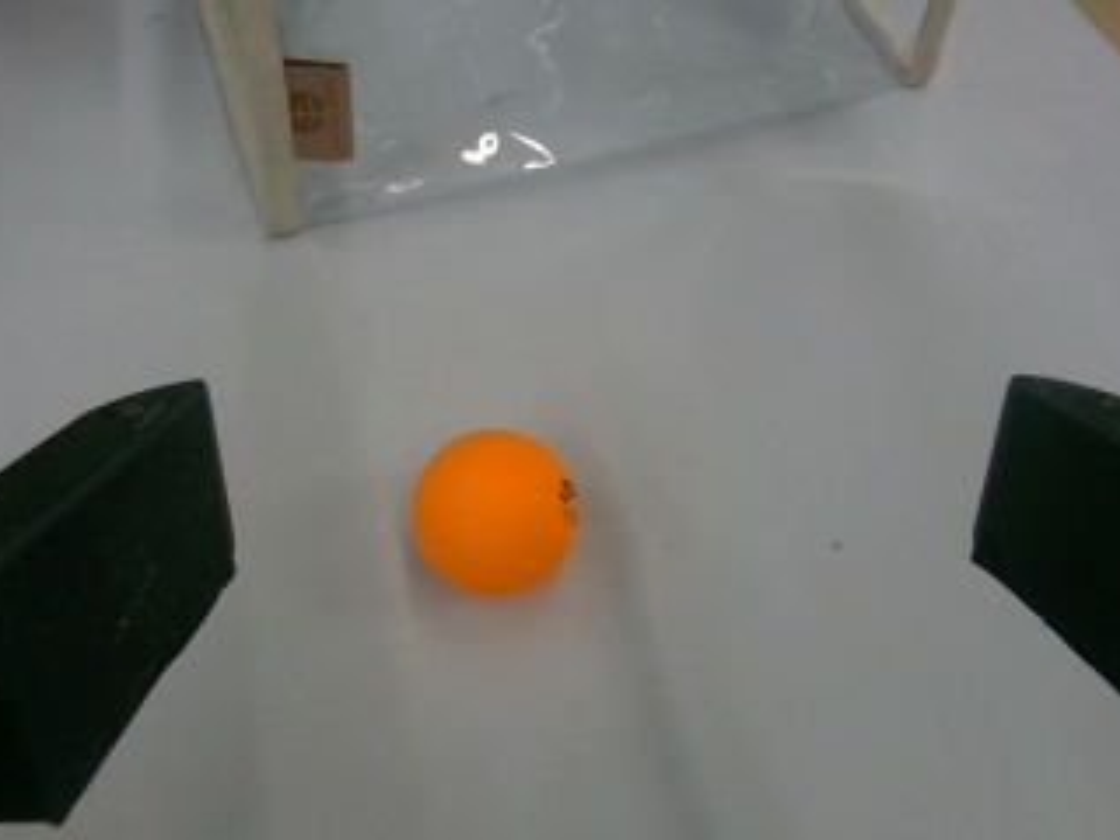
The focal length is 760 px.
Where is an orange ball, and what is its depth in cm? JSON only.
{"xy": [495, 512], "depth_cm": 16.9}
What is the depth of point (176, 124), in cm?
26.9
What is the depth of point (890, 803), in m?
0.177
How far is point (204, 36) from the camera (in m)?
0.289
